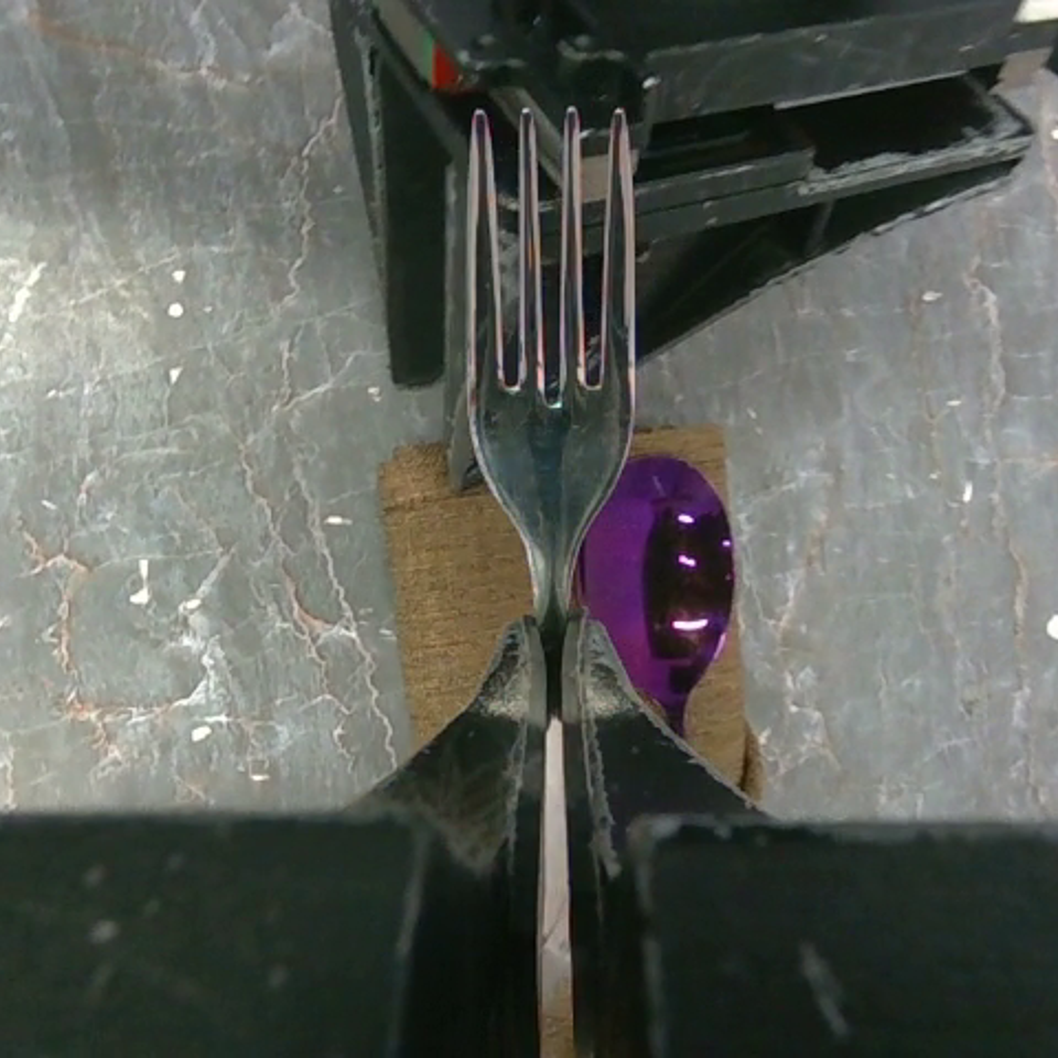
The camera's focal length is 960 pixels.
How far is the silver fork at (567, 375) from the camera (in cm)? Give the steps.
Real size ≈ 2.2 cm
Edges: (467, 377), (633, 374)
Apparent size = √((633 - 467)² + (377 - 374)²) = 166 px
Depth = focal length · real size / apparent size = 960 · 2.2 / 166 = 12.7 cm
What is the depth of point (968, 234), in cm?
28.8
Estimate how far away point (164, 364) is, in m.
0.20
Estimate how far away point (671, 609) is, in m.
0.21
